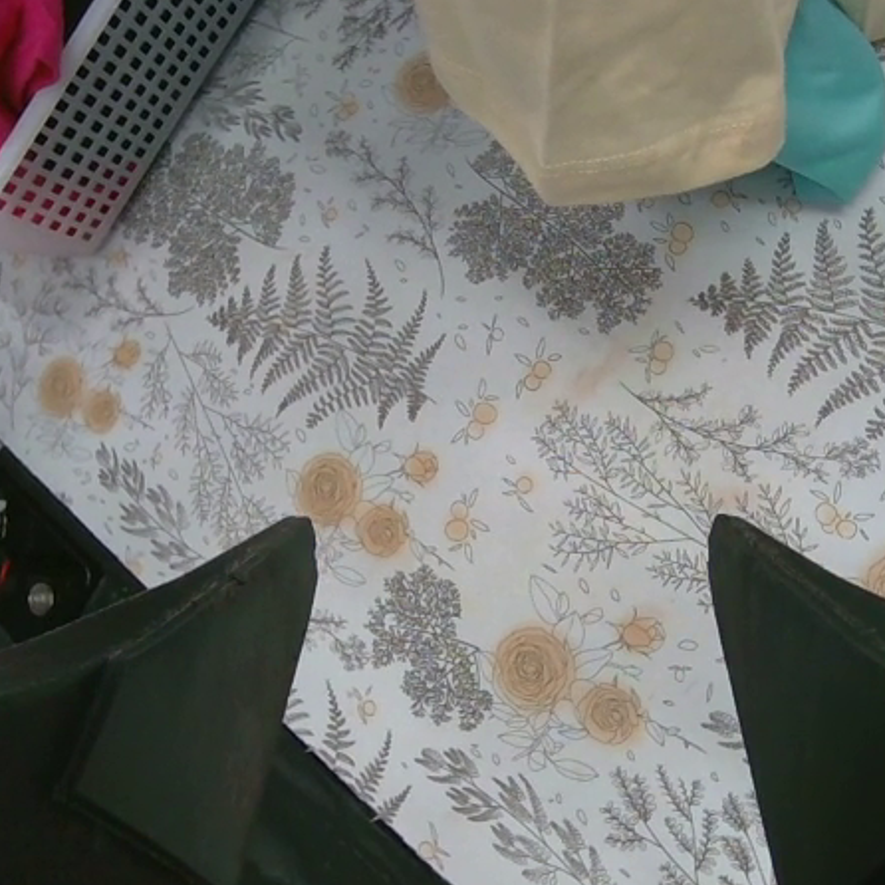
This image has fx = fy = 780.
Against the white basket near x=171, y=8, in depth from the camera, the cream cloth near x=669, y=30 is closer.
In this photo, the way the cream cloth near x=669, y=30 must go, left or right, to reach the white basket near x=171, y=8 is left.
